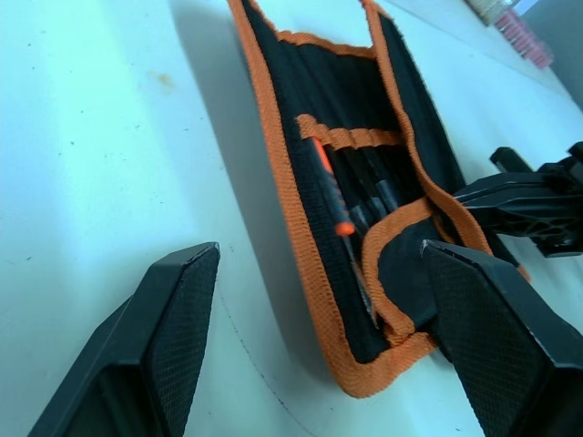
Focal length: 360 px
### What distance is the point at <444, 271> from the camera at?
Estimated at 8.8 cm.

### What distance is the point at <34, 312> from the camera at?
Estimated at 8.0 cm.

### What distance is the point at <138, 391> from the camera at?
Estimated at 5.7 cm.

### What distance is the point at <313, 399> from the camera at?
Estimated at 10.6 cm.

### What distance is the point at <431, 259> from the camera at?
Estimated at 9.5 cm.

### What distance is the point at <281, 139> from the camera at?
Estimated at 12.0 cm.

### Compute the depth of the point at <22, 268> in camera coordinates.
8.3 cm, roughly.

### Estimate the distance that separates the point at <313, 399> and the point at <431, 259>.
It's about 5.4 cm.

